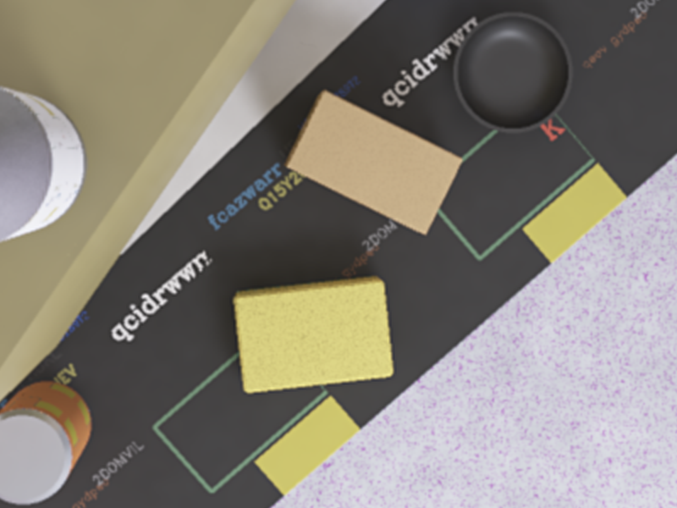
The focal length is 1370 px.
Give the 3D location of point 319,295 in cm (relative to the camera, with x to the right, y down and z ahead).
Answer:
(-1.5, 3.1, 103.2)

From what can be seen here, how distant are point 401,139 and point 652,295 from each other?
0.898 m

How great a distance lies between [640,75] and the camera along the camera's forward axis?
107.3cm

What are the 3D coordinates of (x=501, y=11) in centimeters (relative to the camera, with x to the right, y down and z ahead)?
(12.7, -18.9, 106.2)

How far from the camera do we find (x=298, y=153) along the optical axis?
3.214 ft

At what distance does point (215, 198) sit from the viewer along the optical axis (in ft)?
3.473

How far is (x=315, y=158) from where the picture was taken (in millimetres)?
981

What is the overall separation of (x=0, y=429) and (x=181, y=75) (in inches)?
15.58

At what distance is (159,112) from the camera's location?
2.094 ft

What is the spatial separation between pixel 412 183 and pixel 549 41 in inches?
6.73

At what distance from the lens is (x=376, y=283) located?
3.392ft

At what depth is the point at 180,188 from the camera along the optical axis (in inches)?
41.57

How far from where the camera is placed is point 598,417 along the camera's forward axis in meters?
1.800

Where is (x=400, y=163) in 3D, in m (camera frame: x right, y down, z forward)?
(0.044, -0.065, 0.985)

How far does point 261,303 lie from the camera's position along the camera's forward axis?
1030 mm
